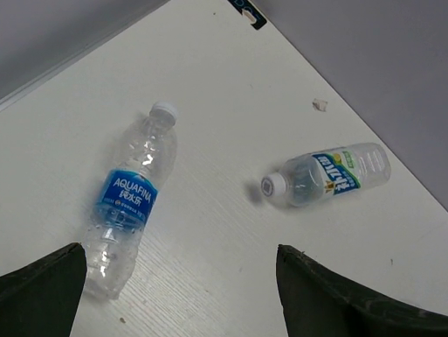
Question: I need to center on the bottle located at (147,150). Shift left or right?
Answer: Left.

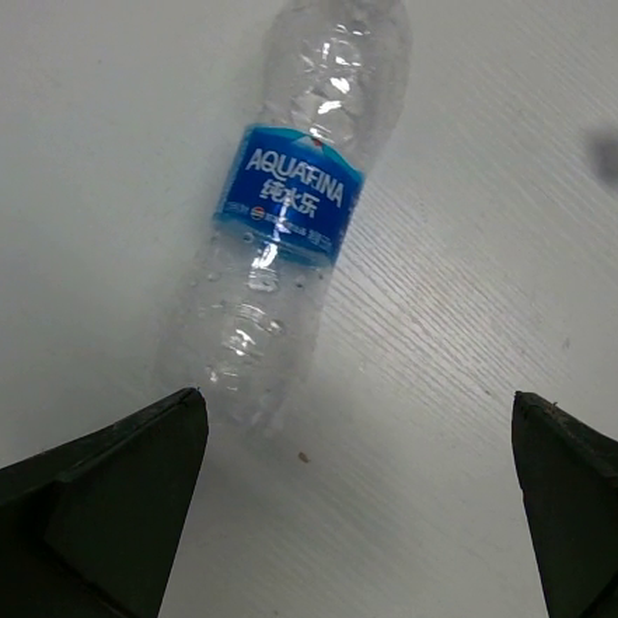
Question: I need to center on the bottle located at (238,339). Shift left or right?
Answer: Left.

